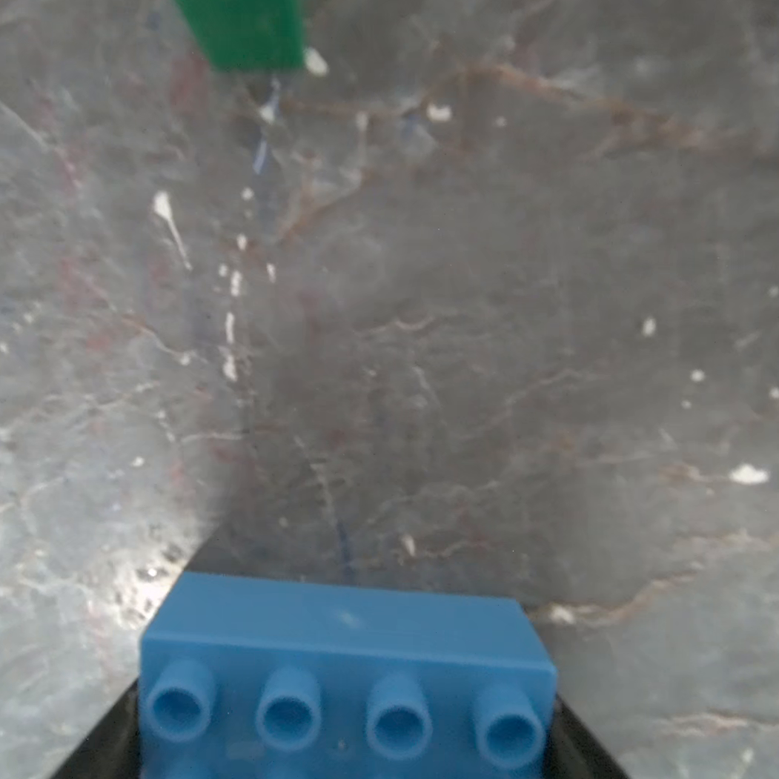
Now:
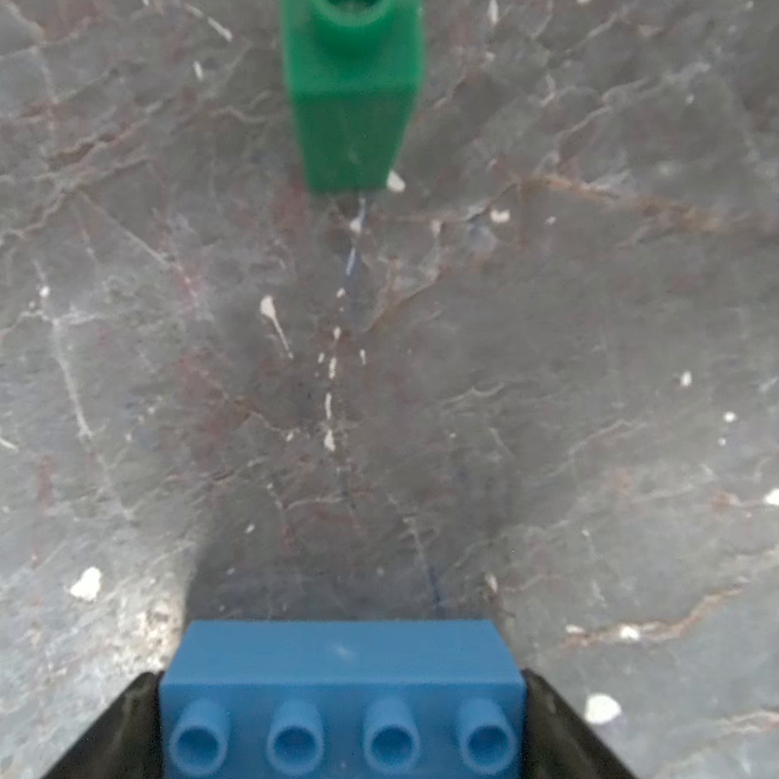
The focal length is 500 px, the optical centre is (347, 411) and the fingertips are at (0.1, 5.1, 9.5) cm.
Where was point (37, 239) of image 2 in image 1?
out of view
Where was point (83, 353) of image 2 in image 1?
out of view
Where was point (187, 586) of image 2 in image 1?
[68, 521]
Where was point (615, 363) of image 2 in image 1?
[566, 301]
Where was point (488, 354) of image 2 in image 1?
[417, 280]
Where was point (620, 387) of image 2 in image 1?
[569, 330]
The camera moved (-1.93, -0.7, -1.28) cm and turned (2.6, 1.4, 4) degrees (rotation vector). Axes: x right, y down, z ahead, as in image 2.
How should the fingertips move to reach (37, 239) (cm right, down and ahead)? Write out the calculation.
In image 1: out of view, so can't triangulate
Depth by eye: about 9.3 cm
Right of the camera: about -5.8 cm
Down from the camera: about -3.0 cm
From the fingertips = (right, down, depth) - fingertips = (-5.8, -3.0, 9.3) - (0.1, 5.1, 9.5) = (-5.9, -8.1, -0.2) cm
Between the fingers? no
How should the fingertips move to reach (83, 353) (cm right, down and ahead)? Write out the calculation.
In image 1: out of view, so can't triangulate
Depth by eye: about 9.6 cm
Right of the camera = (x - centre x) * depth / focal length = (83 - 347) * 9.6 / 500 = -5.1 cm
Down from the camera = (y - centre y) * depth / focal length = (353 - 411) * 9.6 / 500 = -1.1 cm
From the fingertips = (right, down, depth) - fingertips = (-5.1, -1.1, 9.6) - (0.1, 5.1, 9.5) = (-5.2, -6.2, 0.1) cm
Between the fingers? no
